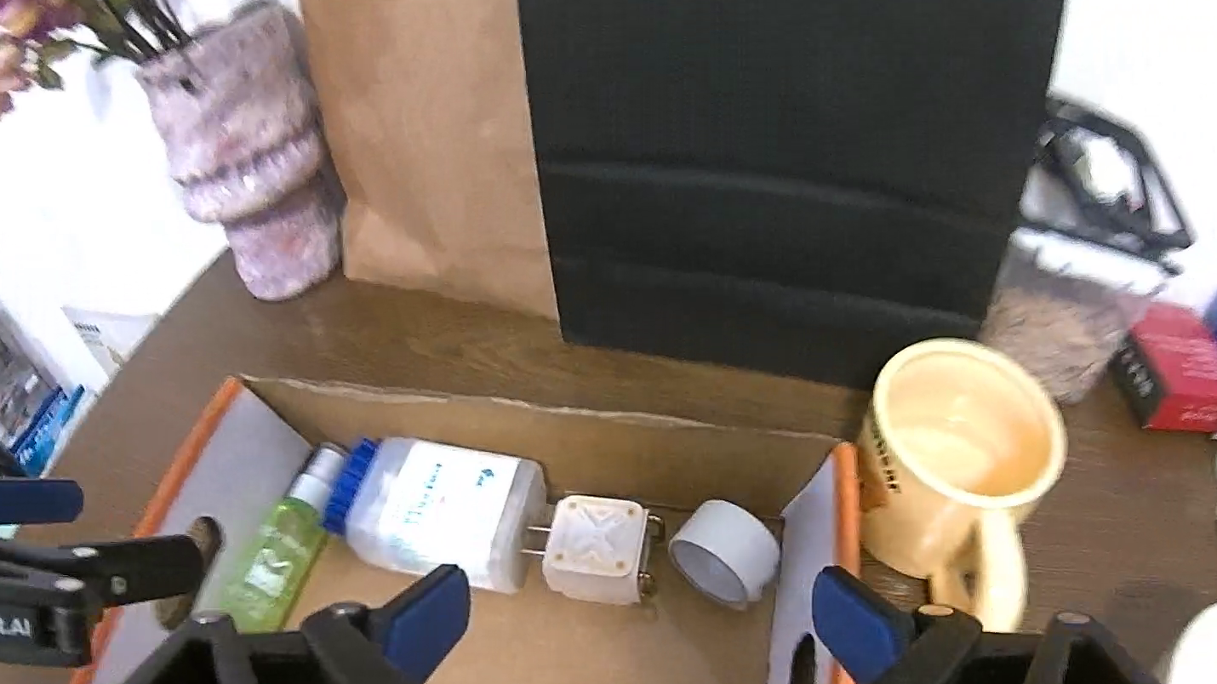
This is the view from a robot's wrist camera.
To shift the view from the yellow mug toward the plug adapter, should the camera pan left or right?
Left.
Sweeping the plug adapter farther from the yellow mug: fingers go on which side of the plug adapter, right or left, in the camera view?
Right.
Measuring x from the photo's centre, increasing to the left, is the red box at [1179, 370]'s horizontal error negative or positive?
Negative.
